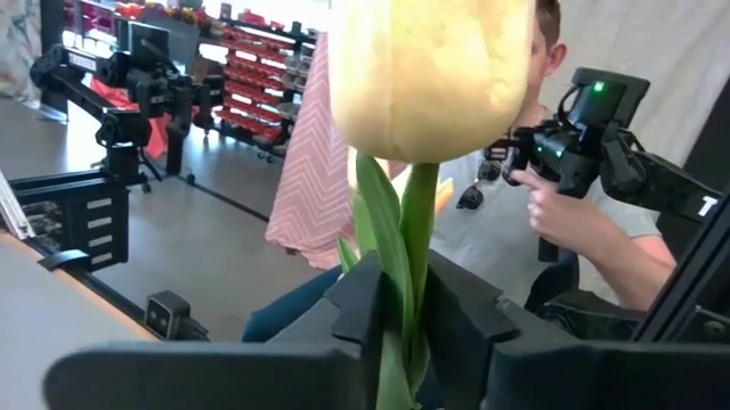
Input: A tool is carried from the cream tulip at (434, 68) straight over to the hand-held controller at (582, 144). Does it head right or left in the picture?
Output: right
Input: To put a marker next to the hand-held controller at (582, 144) on the side nearest the cream tulip at (434, 68), should it go on the right or left of the hand-held controller at (582, 144) in the photo?
Output: left
